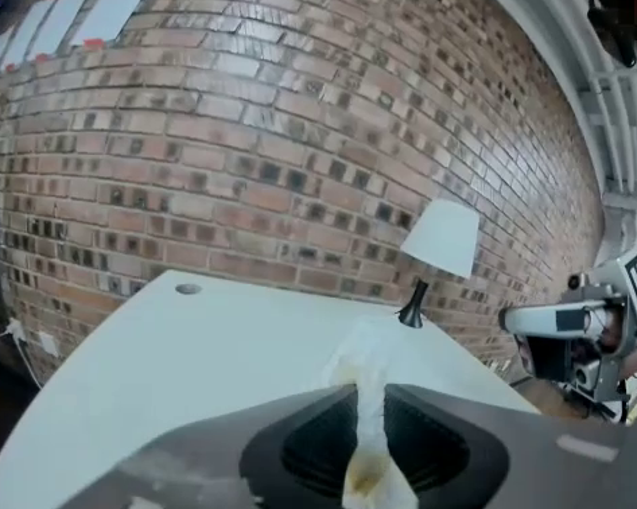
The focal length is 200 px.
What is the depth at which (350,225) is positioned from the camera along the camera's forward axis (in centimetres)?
57.8

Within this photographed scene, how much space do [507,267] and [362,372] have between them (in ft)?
3.650

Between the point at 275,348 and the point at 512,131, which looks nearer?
the point at 275,348

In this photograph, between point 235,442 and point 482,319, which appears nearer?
point 235,442

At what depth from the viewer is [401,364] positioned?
13.46 inches

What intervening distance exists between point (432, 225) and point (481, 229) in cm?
41.6

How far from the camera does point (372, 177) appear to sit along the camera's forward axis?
0.554m

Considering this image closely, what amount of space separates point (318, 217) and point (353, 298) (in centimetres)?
27.4

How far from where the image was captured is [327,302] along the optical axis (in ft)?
1.868

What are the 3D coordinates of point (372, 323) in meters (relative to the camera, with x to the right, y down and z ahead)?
(0.136, 0.180, 0.493)

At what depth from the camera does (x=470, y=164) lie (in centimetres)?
58.9

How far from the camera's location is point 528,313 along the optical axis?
0.114 metres

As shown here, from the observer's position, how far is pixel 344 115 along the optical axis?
0.502 m

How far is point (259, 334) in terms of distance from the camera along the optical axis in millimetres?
354

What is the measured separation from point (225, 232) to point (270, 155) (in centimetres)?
22.0

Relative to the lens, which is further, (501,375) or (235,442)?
(501,375)

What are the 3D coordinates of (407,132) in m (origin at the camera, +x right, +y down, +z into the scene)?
(0.247, -0.375, 0.535)

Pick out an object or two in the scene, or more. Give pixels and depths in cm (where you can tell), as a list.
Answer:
- white table (183, 349): 26.7 cm
- brick wall (237, 135): 47.7 cm
- white tissue (360, 354)
